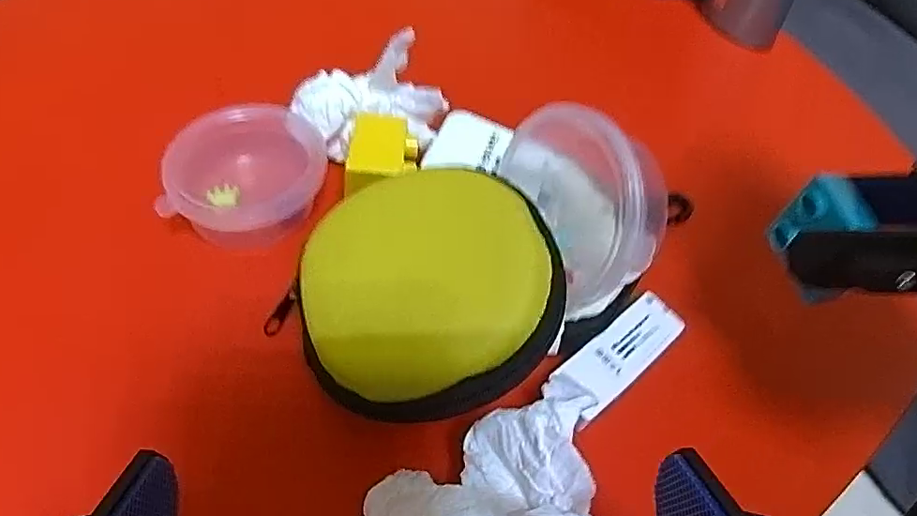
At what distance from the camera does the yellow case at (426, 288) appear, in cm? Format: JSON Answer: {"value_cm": 15.3}
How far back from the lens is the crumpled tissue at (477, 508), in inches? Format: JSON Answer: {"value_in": 5.1}
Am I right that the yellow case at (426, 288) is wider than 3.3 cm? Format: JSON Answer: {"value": true}
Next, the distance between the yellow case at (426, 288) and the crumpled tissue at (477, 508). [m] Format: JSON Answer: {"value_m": 0.059}
